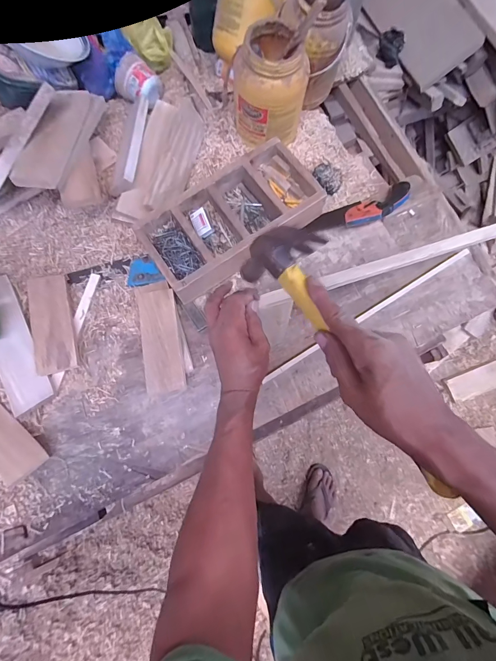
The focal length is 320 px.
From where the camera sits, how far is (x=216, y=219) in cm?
70.3

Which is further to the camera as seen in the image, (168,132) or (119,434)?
(168,132)

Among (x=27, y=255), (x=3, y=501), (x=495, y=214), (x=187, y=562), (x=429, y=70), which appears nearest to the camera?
(x=187, y=562)

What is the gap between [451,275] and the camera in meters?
0.726

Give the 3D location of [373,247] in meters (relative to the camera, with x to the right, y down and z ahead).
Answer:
(0.290, -0.190, 0.738)

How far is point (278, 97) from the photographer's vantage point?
0.649 metres

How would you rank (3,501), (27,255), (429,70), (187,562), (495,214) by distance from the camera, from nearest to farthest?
(187,562) < (3,501) < (27,255) < (429,70) < (495,214)

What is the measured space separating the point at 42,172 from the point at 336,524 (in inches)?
57.04

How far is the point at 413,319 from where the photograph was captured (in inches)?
27.75

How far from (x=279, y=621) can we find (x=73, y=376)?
0.579m

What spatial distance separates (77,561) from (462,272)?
1254mm

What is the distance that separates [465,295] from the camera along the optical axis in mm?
726

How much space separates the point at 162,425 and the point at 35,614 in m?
0.614

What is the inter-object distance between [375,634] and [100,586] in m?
0.923

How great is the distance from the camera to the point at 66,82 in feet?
2.309

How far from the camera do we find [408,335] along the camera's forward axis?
0.702 metres

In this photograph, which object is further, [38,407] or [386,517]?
[386,517]

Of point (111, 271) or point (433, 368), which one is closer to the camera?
point (111, 271)

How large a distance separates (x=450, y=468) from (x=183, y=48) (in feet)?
3.376

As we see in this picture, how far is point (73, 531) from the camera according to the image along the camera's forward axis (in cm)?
62.6

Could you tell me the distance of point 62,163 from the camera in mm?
620

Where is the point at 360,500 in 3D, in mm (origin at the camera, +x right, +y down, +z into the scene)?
(458, 694, 1307)

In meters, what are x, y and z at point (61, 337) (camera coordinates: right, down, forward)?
(-0.374, 0.014, 0.642)
